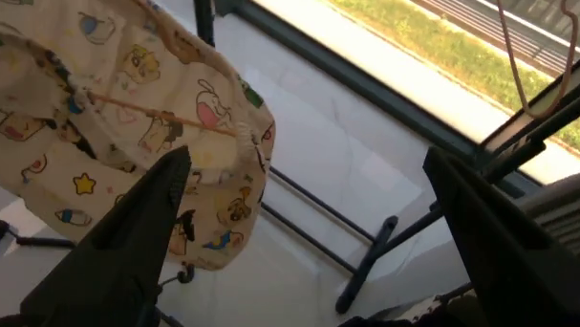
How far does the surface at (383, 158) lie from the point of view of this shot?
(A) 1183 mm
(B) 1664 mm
A

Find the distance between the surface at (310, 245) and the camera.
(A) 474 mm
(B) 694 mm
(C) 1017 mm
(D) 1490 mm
C

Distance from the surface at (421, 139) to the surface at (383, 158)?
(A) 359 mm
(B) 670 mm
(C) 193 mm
C

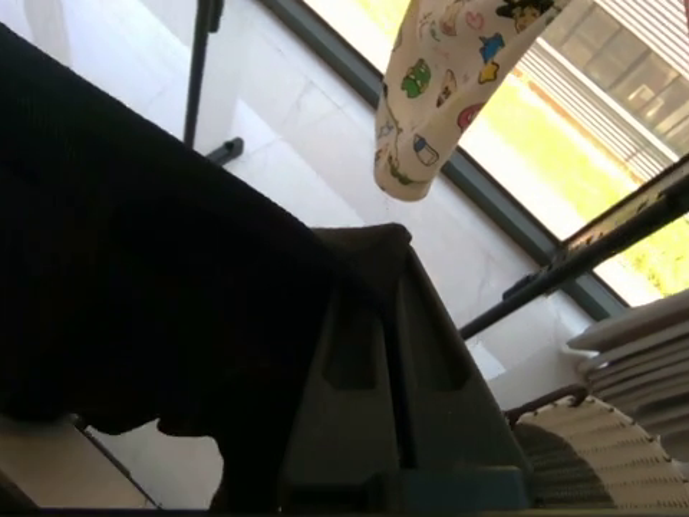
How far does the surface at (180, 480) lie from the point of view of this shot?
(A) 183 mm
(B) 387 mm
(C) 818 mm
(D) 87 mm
C

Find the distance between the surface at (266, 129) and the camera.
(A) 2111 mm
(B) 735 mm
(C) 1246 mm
C

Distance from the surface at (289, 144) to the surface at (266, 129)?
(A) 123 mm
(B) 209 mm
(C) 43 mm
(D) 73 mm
D

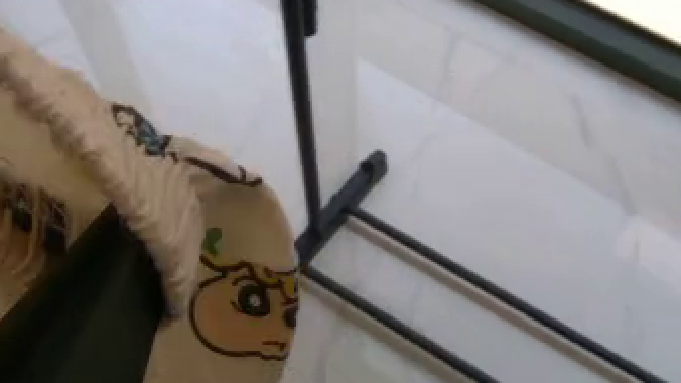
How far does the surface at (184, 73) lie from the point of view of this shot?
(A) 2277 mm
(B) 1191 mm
B

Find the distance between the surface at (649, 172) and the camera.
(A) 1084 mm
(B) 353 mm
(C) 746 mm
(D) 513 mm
A

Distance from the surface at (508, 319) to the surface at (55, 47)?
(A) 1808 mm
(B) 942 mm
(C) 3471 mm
B

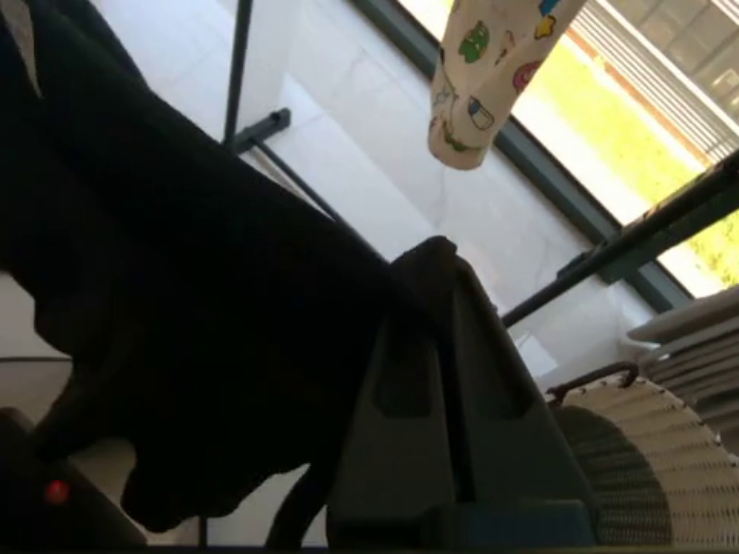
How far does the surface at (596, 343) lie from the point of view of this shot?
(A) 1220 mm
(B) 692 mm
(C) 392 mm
A

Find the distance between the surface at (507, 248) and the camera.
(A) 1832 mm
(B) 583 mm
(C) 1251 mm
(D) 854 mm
C

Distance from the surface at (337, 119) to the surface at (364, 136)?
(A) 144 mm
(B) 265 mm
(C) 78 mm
C

